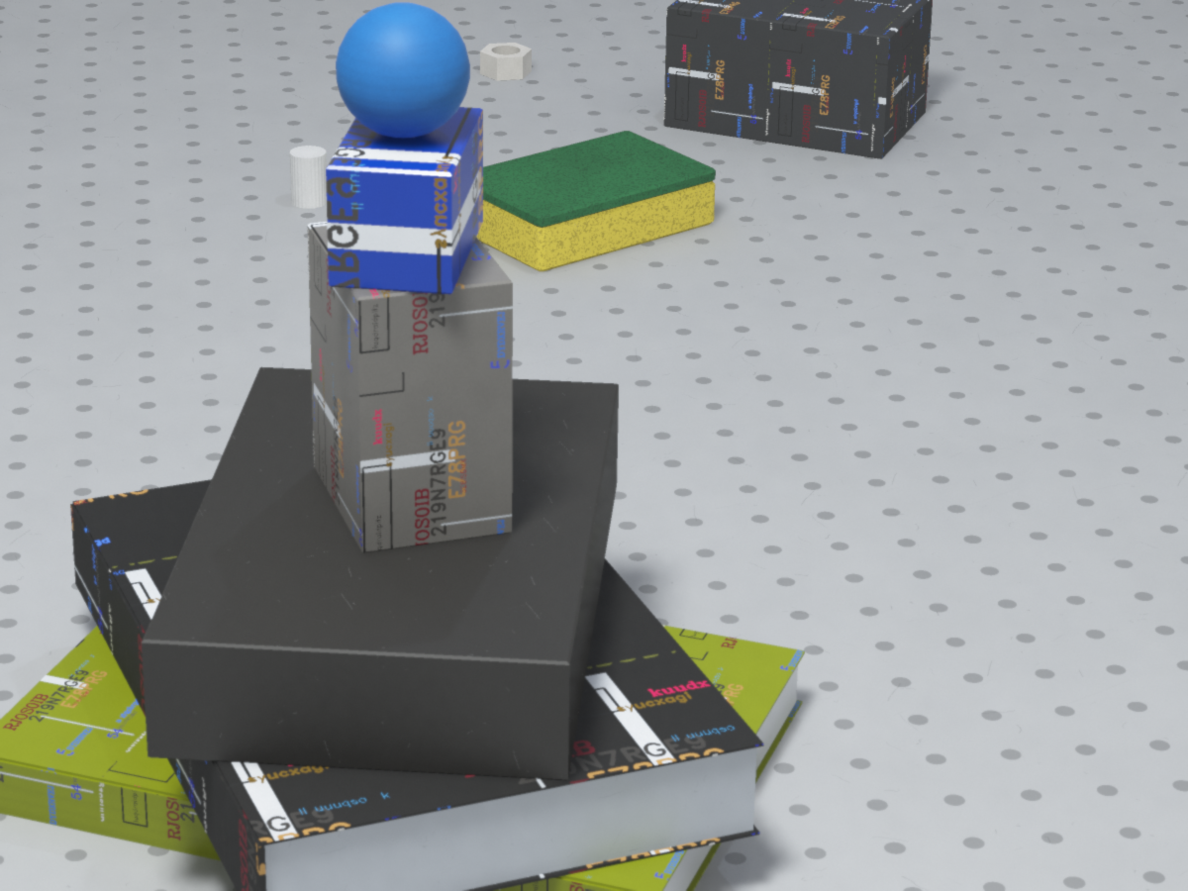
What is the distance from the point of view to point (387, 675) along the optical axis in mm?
973

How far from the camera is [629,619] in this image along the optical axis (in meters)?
1.080

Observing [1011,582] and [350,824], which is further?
[1011,582]

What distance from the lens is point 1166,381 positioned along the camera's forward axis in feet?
4.606

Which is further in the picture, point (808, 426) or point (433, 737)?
point (808, 426)

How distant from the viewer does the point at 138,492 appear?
1163 mm

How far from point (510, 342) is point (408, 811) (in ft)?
0.513

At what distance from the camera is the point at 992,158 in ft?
5.443

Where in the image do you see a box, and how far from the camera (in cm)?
[387, 625], 98.6 cm

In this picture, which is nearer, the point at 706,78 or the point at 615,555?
the point at 615,555

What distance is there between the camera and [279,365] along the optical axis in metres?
1.405

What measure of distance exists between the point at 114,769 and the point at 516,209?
0.521 metres

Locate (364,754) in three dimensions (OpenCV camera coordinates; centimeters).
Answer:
(-7.2, 9.7, 98.6)

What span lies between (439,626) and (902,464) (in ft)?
1.264

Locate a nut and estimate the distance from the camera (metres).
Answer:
[505, 61], 1.756 metres

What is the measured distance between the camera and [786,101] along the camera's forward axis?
166.2 cm

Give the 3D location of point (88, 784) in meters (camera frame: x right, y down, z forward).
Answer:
(-0.169, 0.114, 1.049)

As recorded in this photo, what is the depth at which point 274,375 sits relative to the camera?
1155mm

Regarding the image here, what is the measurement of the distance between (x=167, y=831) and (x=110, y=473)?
29.0cm
